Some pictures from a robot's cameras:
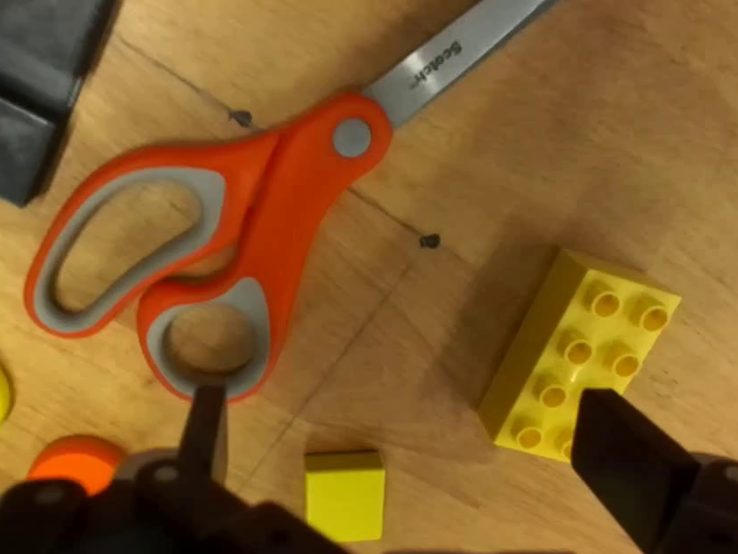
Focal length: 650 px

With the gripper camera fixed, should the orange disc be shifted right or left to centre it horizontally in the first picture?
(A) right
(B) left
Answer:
A
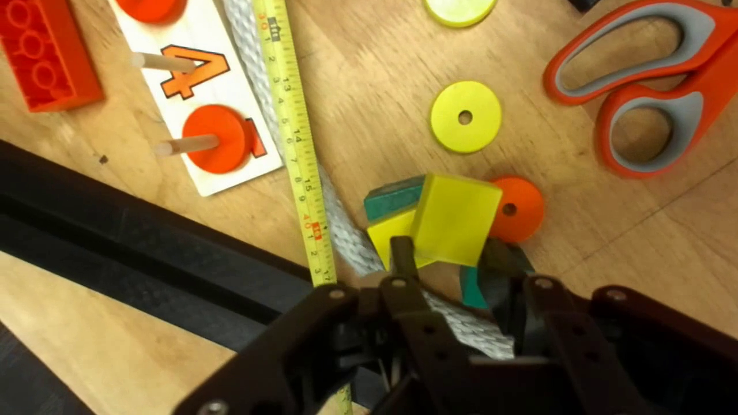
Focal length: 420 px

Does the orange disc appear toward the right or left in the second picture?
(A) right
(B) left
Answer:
B
